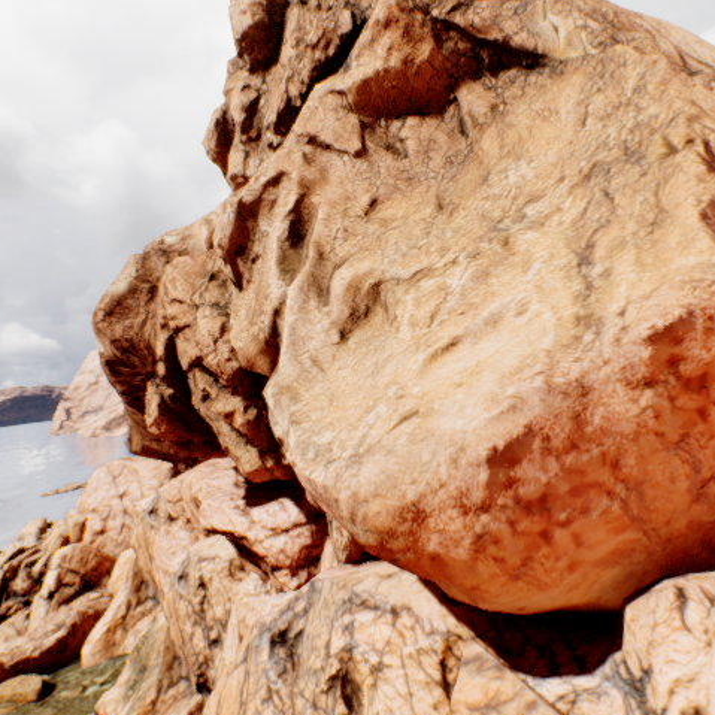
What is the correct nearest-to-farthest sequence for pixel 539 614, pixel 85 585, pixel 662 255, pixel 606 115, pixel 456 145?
pixel 662 255 → pixel 539 614 → pixel 606 115 → pixel 456 145 → pixel 85 585

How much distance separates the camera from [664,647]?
749 cm

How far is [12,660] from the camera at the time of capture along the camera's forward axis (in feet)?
98.0

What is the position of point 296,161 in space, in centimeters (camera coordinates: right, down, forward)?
(-173, -555, 1304)

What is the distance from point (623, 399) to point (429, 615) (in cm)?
561

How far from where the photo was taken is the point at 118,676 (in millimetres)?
28812

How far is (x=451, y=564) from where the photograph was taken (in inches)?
289

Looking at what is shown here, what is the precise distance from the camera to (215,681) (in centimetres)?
2152

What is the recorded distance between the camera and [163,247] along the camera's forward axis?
2684 centimetres

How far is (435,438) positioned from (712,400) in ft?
15.0

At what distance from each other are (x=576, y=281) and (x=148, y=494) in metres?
38.7

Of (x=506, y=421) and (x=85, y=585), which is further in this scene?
(x=85, y=585)

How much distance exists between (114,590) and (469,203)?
37.0 metres

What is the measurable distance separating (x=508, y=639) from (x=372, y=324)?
6517mm

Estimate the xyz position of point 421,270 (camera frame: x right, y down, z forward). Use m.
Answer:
(1.37, -1.89, 10.09)

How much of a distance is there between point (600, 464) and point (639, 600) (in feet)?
8.02

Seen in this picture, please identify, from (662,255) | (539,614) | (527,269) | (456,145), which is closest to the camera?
(662,255)

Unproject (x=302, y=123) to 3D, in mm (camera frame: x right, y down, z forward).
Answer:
(-1656, -7037, 13726)

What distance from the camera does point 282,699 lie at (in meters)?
9.93

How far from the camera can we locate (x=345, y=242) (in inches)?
459

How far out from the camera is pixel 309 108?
45.5ft

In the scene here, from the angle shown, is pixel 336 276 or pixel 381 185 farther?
pixel 381 185

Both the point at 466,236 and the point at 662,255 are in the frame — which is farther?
the point at 466,236
